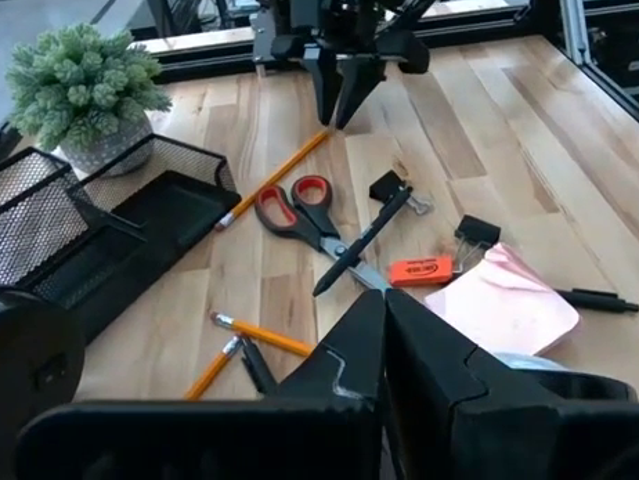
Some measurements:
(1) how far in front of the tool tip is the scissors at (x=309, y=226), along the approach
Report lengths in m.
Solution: 0.280 m
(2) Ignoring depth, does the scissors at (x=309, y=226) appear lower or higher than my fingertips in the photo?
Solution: higher
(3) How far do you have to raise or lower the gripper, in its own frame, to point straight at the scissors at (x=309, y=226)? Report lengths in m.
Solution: 0.073 m down
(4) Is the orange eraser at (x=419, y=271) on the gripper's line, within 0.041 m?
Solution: no
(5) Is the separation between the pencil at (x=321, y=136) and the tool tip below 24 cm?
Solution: no
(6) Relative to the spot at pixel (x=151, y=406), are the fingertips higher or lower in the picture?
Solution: higher
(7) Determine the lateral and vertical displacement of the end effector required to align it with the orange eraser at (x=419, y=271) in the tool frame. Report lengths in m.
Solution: 0.042 m right, 0.089 m down
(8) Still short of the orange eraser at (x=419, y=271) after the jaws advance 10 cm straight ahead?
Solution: yes
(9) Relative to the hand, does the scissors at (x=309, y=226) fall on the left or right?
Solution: left
